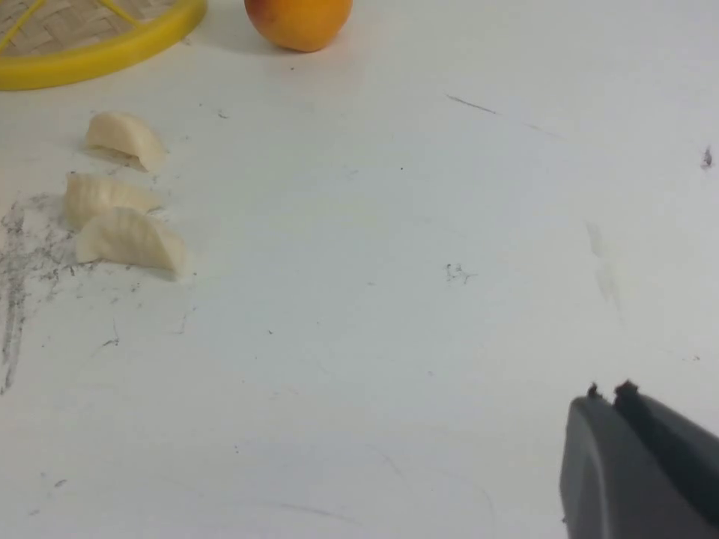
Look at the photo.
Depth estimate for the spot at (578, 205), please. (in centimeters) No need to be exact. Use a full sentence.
From where the picture was taken, the spot at (578, 205) is about 34 cm away.

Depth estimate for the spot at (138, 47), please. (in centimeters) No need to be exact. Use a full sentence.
From where the picture was taken, the spot at (138, 47) is about 51 cm away.

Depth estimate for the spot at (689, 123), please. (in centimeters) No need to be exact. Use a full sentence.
From where the picture was taken, the spot at (689, 123) is about 38 cm away.

